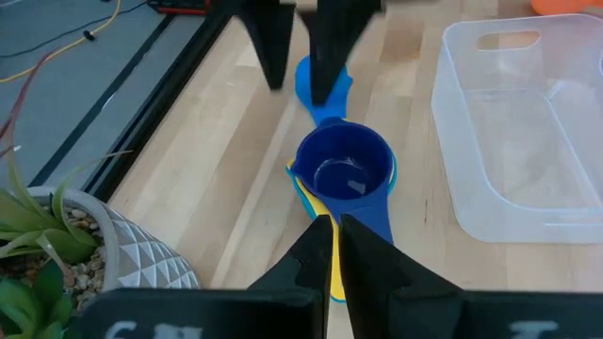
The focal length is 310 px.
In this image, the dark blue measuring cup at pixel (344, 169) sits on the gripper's right.
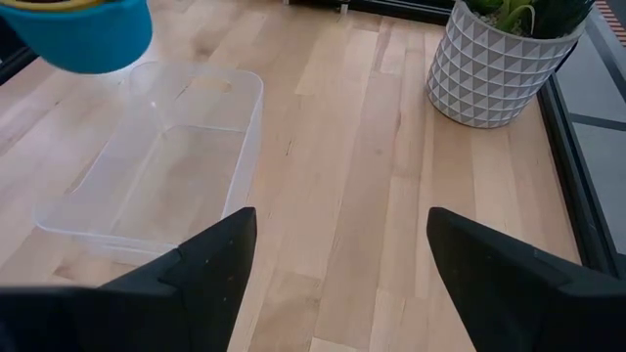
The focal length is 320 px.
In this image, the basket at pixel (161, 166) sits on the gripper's left.
